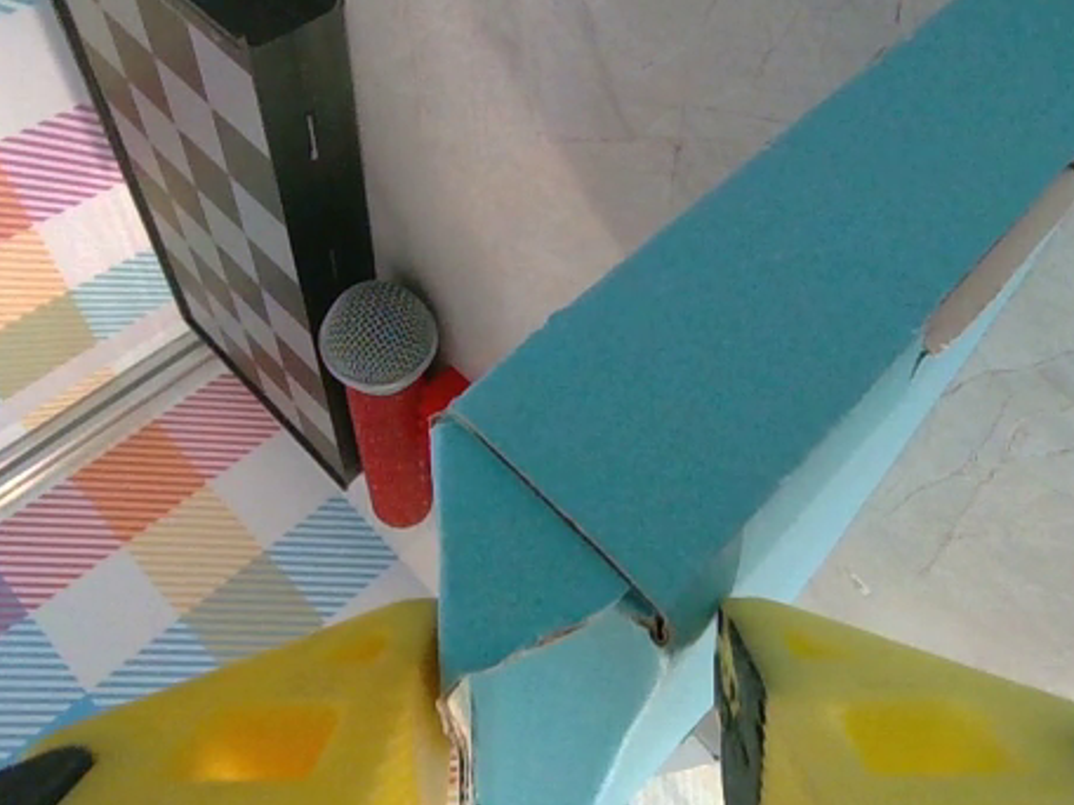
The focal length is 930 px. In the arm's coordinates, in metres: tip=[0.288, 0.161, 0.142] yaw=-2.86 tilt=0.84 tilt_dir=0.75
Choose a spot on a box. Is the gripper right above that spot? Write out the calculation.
Box: pixel (773, 316)
Where the gripper would land: (585, 643)
Gap right in the image ~ -0.007 m (as if seen from straight overhead; perspective puts the point's pixel right of the landing spot)
Gap up in the image ~ 0.017 m
Image right, in the arm's axes = (cos(yaw), sin(yaw)) = (cos(-2.86), sin(-2.86)) = (-0.961, -0.278)
Image up, in the arm's axes = (-sin(yaw), cos(yaw)) = (0.278, -0.961)
Move = gap right * image right + gap up * image up = -0.007 * (-0.961, -0.278) + 0.017 * (0.278, -0.961) = (0.011, -0.014) m
Goal = tip + move = (0.288, 0.161) + (0.011, -0.014) = (0.299, 0.147) m
Length of the move = sqrt(0.011**2 + (-0.014)**2) = 0.018 m
Lined up (within 0.02 m)? 0.018 < 0.02, so yes
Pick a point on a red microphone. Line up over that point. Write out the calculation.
Red microphone: pixel (380, 398)
Where the gripper would land: (585, 643)
Gap right in the image ~ -0.227 m
Gap up in the image ~ -0.252 m (as if seen from straight overhead; perspective puts the point's pixel above the landing spot)
Image right, in the arm's axes = (cos(yaw), sin(yaw)) = (cos(-2.86), sin(-2.86)) = (-0.961, -0.278)
Image up, in the arm's axes = (-sin(yaw), cos(yaw)) = (0.278, -0.961)
Move = gap right * image right + gap up * image up = -0.227 * (-0.961, -0.278) + (-0.252) * (0.278, -0.961) = (0.148, 0.305) m
Goal = tip + move = (0.288, 0.161) + (0.148, 0.305) = (0.436, 0.466) m
Length of the move = sqrt(0.148**2 + 0.305**2) = 0.339 m
Already lined up (within 0.02 m)? 0.339 >= 0.02, so no
